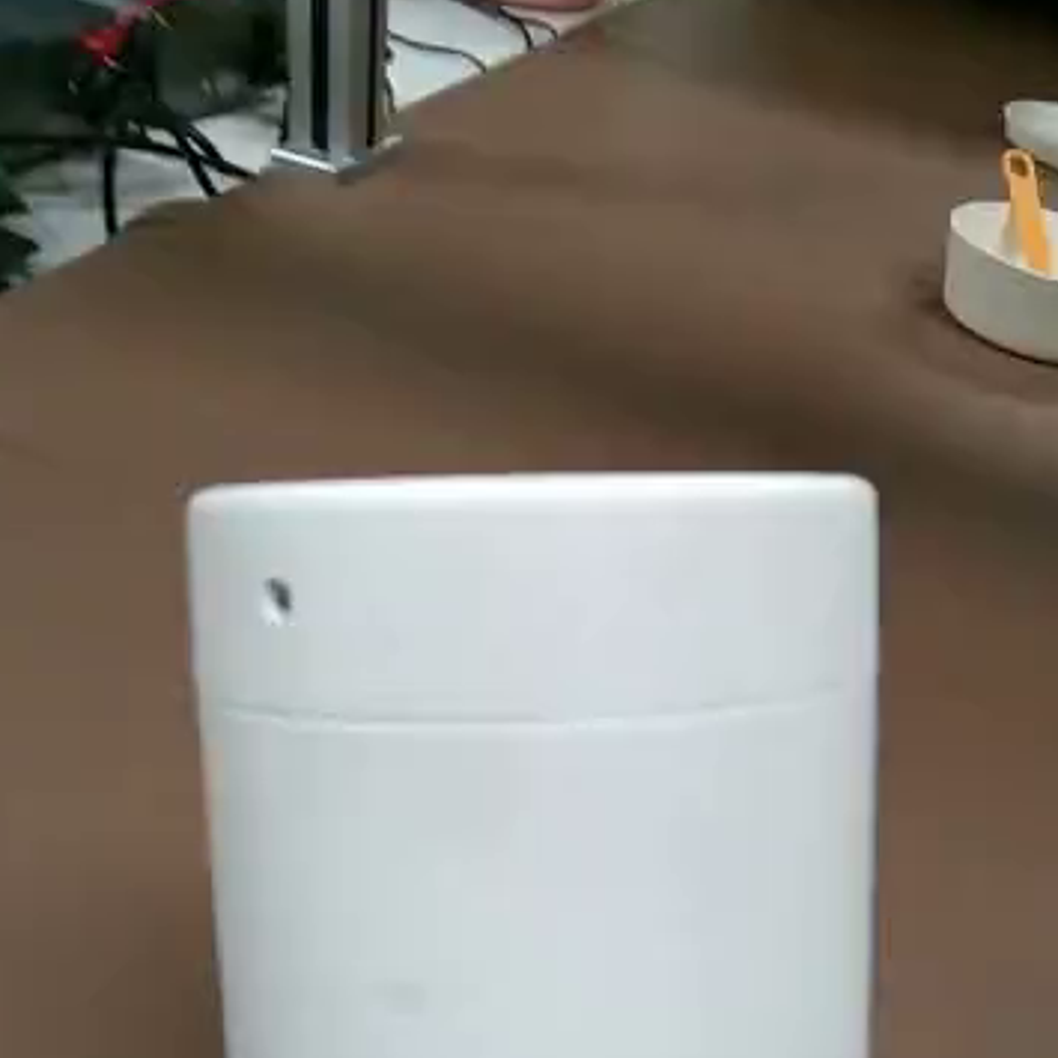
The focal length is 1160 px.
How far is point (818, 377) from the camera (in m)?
0.54
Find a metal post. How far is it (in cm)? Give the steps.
Position in the image: (338, 93)
Endpoints: (289, 65), (381, 67)
Size in pixels = √((381 − 289)² + (67 − 65)²) = 92 px
Actual size ≈ 4.7 cm
Distance from the camera = focal length × actual size / size in pixels = 1160 × 4.7 / 92 = 59.3 cm
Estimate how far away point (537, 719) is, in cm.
7.9
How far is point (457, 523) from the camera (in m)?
0.08
